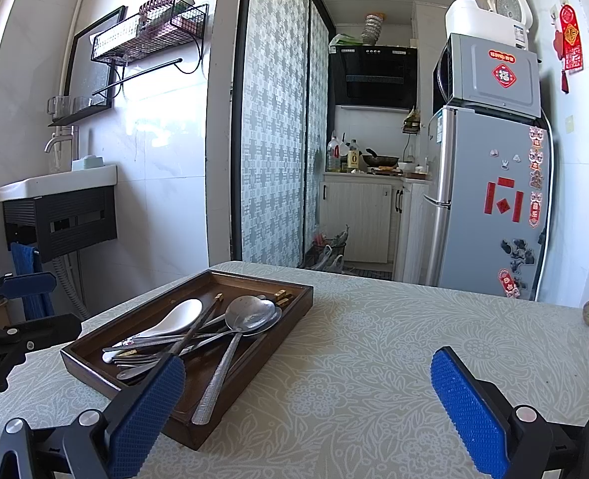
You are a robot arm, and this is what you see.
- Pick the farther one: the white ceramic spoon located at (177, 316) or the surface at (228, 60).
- That would be the surface at (228, 60).
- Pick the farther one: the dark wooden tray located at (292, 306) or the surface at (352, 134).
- That would be the surface at (352, 134).
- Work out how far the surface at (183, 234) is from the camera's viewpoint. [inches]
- Somewhere near 34.6 in.
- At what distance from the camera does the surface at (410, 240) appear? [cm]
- 132.6 cm, roughly.
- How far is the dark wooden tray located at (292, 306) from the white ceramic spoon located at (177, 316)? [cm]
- About 13.8 cm, straight-line.
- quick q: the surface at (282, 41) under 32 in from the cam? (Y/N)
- N
